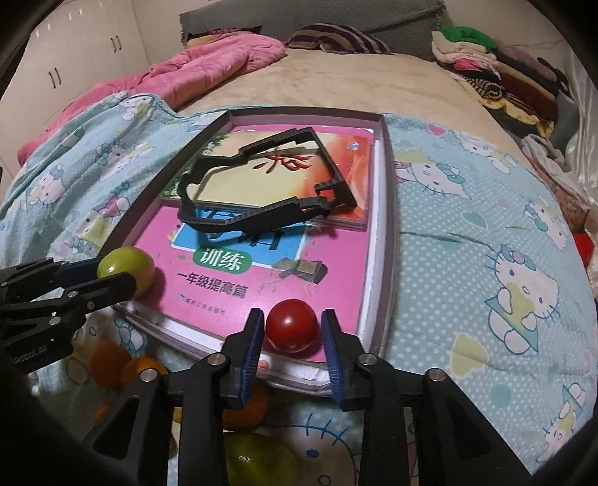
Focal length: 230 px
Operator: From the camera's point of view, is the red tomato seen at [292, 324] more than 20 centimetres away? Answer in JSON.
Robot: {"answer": false}
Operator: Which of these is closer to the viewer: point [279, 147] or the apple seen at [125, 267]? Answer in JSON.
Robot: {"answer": "apple seen at [125, 267]"}
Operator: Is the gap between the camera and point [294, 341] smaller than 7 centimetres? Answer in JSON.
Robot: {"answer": false}
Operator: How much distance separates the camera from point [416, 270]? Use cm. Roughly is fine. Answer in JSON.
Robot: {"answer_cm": 15}
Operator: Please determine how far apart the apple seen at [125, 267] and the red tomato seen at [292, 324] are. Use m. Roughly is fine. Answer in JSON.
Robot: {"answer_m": 0.12}
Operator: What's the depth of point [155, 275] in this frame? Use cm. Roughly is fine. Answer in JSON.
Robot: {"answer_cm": 16}
